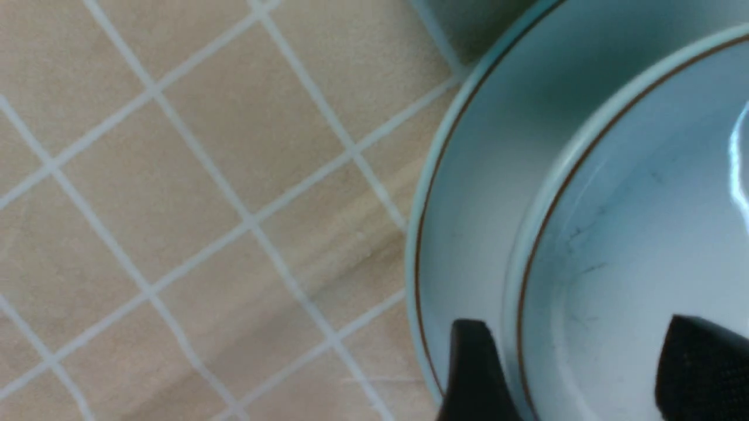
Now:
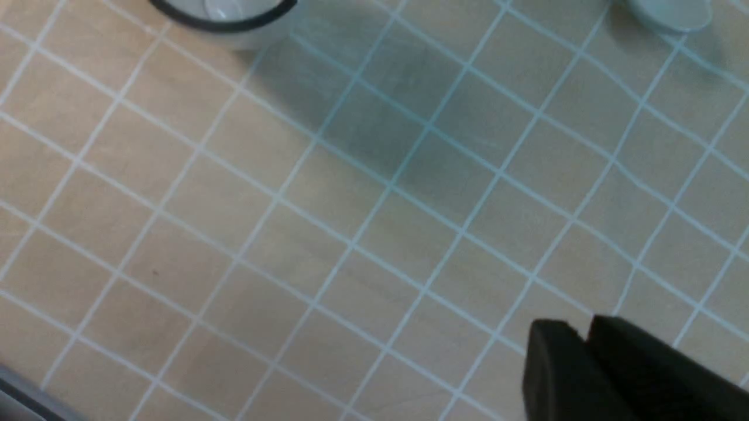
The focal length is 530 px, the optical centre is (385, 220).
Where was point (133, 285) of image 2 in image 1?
out of view
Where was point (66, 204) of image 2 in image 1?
out of view
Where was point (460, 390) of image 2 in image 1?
out of view
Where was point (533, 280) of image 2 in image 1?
out of view
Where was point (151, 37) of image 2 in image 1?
out of view
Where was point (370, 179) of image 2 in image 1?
out of view
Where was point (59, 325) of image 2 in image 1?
out of view
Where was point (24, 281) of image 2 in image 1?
out of view
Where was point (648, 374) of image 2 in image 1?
on the gripper
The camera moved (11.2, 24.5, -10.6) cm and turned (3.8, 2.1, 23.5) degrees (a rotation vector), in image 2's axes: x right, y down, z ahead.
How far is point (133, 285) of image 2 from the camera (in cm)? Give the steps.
In image 1: out of view, so can't triangulate
Depth by eye: about 28.3 cm
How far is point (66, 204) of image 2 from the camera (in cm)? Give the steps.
In image 1: out of view, so can't triangulate
Depth by eye: about 27.9 cm
